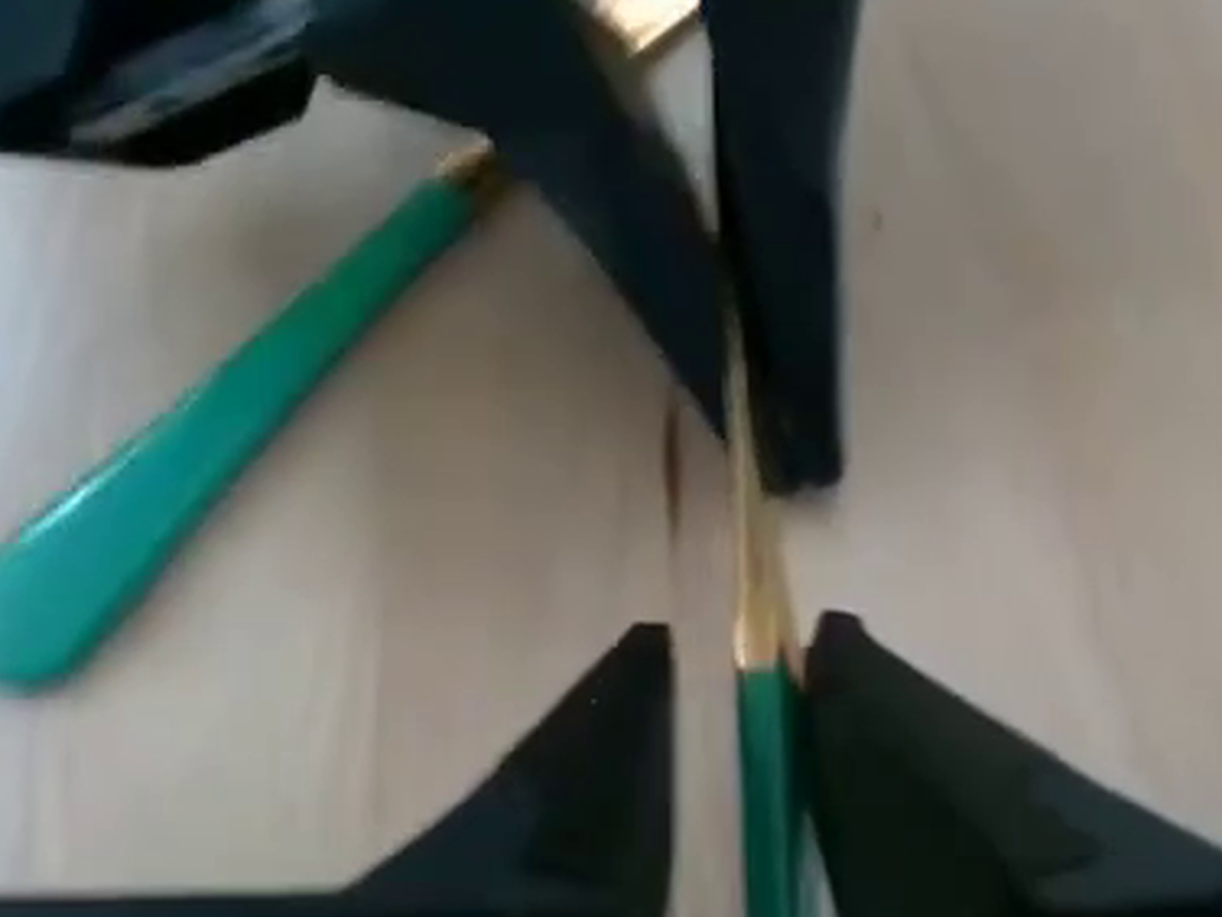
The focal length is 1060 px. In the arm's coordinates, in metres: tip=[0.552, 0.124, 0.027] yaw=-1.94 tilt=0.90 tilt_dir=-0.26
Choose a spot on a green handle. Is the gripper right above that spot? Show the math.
Green handle: pixel (63, 580)
Going straight down, the gripper lands at: (757, 747)
Error right in the picture ≈ -0.089 m
Error up in the picture ≈ 0.022 m
Picture right, in the arm's axes = (cos(yaw), sin(yaw)) = (cos(-1.94), sin(-1.94)) = (-0.361, -0.933)
Picture up, in the arm's axes = (-sin(yaw), cos(yaw)) = (0.933, -0.361)
Move = error right × picture right + error up × picture up = -0.089 × (-0.361, -0.933) + 0.022 × (0.933, -0.361) = (0.053, 0.075) m
Goal = tip + move = (0.552, 0.124) + (0.053, 0.075) = (0.605, 0.199) m
Length of the move = √(0.053² + 0.075²) = 0.092 m
Lined up (within 0.02 m)? 0.092 ≥ 0.02, so no
